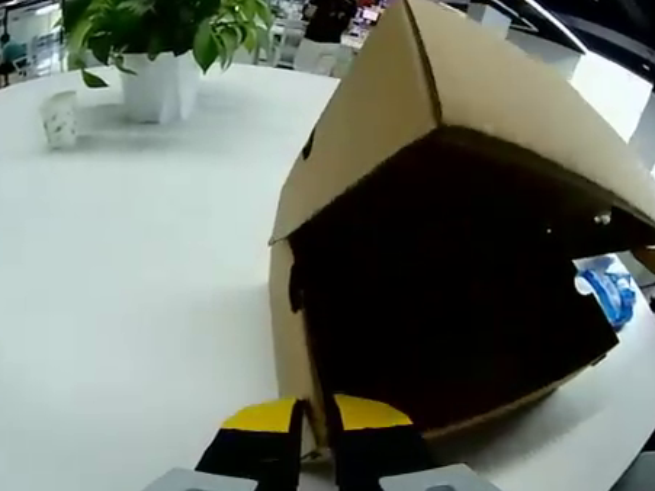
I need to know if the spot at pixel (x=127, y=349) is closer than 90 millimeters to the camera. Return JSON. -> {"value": false}
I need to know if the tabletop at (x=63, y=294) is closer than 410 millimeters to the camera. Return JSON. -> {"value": true}
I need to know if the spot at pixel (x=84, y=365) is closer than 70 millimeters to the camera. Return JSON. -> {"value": false}
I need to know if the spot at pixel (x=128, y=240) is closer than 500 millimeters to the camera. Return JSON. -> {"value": true}
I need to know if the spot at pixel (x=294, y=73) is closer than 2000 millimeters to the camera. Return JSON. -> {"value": true}
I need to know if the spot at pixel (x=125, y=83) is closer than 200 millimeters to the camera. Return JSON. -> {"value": false}
